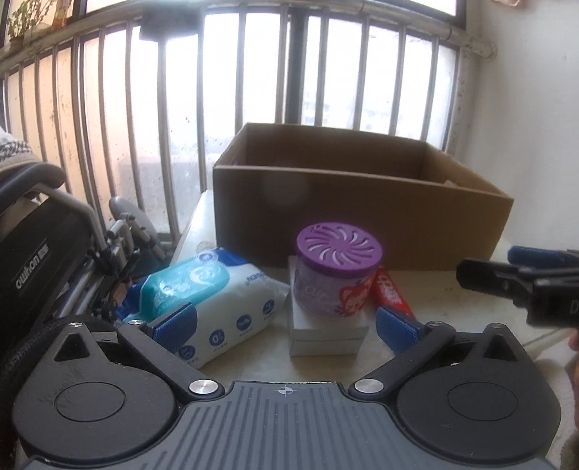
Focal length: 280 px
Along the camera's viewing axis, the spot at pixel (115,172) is 84.2 centimetres out.
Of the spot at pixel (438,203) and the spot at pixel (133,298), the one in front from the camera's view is the spot at pixel (133,298).
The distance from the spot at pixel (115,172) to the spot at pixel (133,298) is 87.5 centimetres.
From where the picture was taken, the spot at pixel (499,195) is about 27.1 centimetres away.
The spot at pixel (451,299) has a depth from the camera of 28.4 centimetres.
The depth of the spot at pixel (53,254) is 31.6 centimetres.
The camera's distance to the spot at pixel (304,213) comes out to 28.4 centimetres.
